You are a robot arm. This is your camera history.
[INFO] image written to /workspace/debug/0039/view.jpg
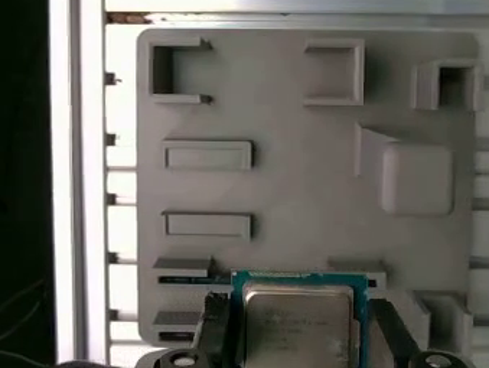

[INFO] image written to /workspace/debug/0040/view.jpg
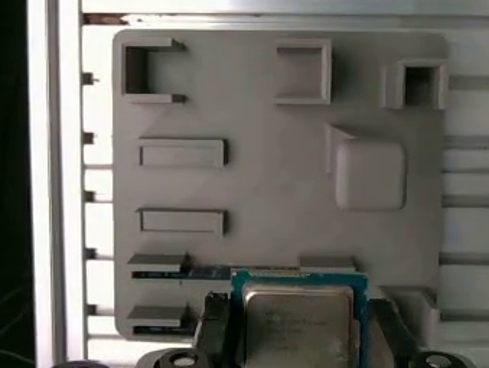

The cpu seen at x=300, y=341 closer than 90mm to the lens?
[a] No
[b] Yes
[a]
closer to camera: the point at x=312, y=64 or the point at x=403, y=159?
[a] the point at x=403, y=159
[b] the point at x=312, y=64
[a]
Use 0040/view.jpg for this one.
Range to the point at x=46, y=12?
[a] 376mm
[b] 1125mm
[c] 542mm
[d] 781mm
[a]
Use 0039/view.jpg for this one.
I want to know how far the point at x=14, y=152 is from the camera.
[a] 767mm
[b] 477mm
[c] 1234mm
[c]
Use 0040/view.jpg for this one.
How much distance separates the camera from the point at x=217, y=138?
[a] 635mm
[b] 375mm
[b]
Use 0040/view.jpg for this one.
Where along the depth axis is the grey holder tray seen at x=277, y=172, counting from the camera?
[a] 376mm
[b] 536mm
[a]
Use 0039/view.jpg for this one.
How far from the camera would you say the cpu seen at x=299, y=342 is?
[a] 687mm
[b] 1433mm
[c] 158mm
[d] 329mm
[c]
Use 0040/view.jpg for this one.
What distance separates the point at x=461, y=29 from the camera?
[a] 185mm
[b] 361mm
[b]
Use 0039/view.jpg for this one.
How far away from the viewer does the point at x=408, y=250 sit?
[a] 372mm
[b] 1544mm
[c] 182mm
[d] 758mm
[a]
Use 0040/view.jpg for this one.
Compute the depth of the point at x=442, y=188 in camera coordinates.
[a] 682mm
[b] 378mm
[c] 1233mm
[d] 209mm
[b]
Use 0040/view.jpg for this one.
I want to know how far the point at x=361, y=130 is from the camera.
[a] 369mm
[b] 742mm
[a]
